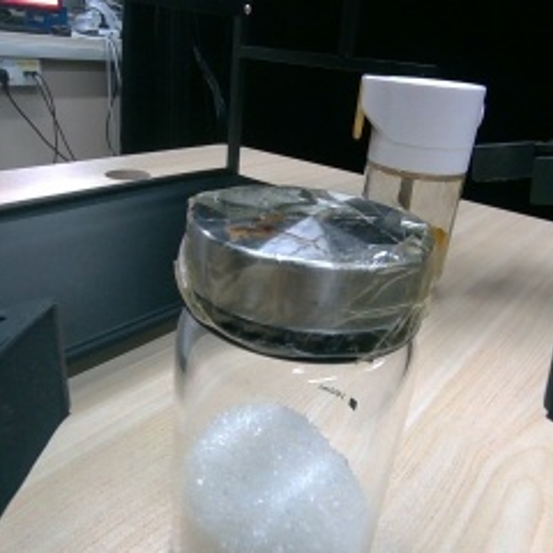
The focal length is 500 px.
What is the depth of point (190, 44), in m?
1.479
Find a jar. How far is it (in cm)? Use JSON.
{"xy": [302, 261], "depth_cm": 9.3}
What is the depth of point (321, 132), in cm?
133.5
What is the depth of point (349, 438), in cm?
10.8
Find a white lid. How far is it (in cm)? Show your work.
Pixel: (422, 111)
Edge pixels: (372, 120), (475, 131)
Apparent size = √((475 - 372)² + (131 - 120)²) = 104 px
True size ≈ 5.8 cm
Depth = focal length × true size / apparent size = 500 × 5.8 / 104 = 27.9 cm
